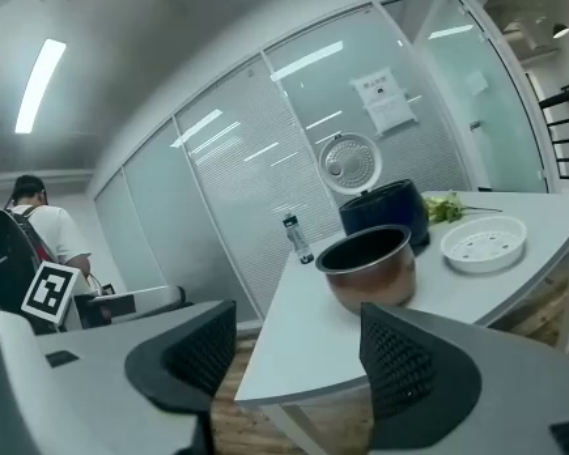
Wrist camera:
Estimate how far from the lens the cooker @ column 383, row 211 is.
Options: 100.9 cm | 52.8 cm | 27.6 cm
52.8 cm
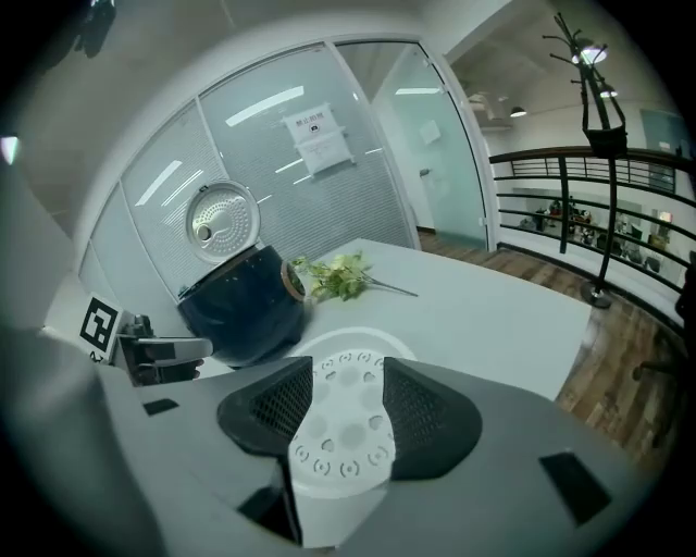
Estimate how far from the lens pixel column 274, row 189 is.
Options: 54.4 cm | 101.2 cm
101.2 cm
